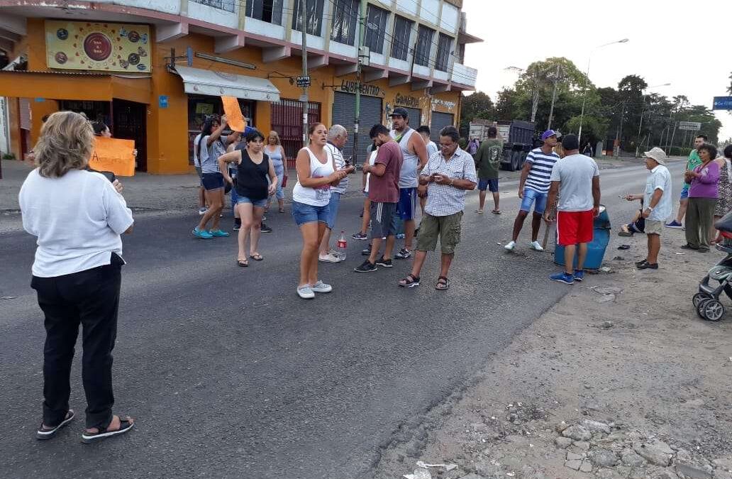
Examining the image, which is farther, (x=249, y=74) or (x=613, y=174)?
(x=613, y=174)

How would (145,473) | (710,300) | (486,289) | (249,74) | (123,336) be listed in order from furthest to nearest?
(249,74)
(486,289)
(710,300)
(123,336)
(145,473)

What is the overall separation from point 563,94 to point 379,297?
186ft

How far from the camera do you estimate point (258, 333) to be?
4414 millimetres

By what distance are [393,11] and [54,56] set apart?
50.5 feet

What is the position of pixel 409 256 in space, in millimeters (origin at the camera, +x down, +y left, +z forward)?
(240, -616, 7414)

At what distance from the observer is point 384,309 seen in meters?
5.18

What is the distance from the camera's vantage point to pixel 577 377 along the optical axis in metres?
3.85

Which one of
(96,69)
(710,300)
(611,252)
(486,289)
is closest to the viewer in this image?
(710,300)

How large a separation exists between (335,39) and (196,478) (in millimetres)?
22194

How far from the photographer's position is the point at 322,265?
6805 millimetres

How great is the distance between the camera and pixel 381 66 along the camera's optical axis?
24969mm

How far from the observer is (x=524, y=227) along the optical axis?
10344mm

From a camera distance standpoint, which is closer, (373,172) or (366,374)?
(366,374)

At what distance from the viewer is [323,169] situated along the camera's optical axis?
17.4 feet

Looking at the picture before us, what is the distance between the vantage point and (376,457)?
9.29 feet

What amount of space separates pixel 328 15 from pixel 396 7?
5367 mm

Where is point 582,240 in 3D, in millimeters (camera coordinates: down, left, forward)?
(17, -2646, 6414)

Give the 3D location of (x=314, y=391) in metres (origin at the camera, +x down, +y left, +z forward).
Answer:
(1.01, 0.34, 3.49)

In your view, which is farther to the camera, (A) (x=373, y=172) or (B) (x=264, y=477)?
(A) (x=373, y=172)

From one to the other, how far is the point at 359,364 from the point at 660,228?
16.5ft

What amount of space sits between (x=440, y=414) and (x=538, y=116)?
57.8m

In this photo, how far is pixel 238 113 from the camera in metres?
7.74
